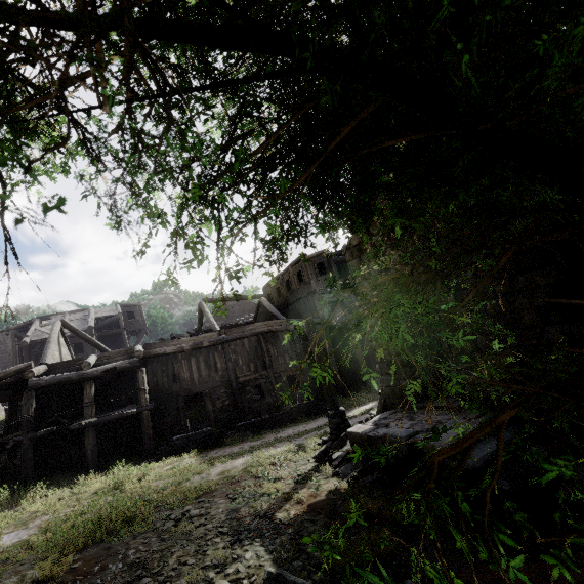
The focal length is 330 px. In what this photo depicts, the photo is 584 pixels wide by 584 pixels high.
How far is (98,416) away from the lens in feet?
48.8

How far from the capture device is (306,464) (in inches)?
404

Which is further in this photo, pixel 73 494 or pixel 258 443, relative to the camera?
pixel 258 443

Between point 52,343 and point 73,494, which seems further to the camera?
point 52,343

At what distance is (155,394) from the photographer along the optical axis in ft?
58.8

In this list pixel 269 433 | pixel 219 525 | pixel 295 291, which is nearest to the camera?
pixel 219 525

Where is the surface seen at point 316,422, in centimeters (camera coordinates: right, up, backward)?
(116, -622, -1549)

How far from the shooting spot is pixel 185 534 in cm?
716

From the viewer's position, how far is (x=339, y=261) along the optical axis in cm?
2581

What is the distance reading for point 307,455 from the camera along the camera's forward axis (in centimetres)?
1123

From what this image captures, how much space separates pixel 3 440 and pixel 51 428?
2031mm

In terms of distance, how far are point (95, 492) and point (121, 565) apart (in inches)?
243

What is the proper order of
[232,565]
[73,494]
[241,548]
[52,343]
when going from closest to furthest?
1. [232,565]
2. [241,548]
3. [73,494]
4. [52,343]

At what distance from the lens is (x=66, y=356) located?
21975 mm

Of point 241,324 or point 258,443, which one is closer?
point 258,443

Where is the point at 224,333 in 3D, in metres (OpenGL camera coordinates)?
(-4.21, -2.62, -20.56)

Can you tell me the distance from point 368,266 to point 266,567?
28.0 feet

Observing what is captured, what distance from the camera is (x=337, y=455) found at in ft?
32.1

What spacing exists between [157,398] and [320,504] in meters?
13.2

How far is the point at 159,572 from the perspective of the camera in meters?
5.92

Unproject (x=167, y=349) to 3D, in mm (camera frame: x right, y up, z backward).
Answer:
(-7158, -3345, -18800)

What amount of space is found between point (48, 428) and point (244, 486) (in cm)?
999

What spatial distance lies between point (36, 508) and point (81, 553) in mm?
4428
